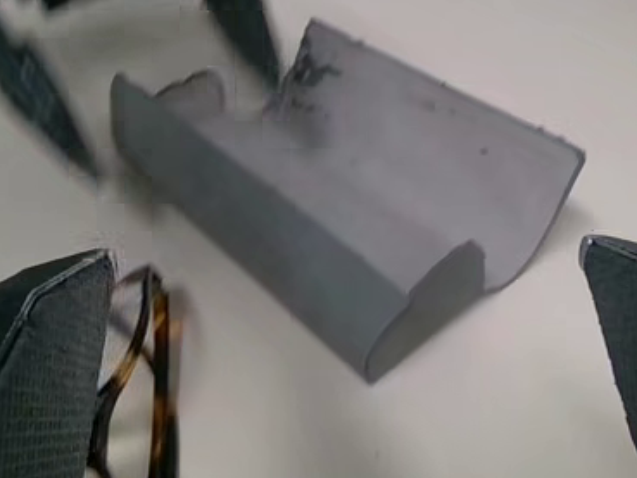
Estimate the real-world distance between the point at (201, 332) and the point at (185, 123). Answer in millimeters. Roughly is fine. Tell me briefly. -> Estimated: 76 mm.
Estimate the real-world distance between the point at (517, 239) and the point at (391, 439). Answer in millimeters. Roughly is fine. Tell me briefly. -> Estimated: 101 mm.
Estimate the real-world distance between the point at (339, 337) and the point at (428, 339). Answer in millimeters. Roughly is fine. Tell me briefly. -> Estimated: 33 mm.
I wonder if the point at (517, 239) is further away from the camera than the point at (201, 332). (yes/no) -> yes
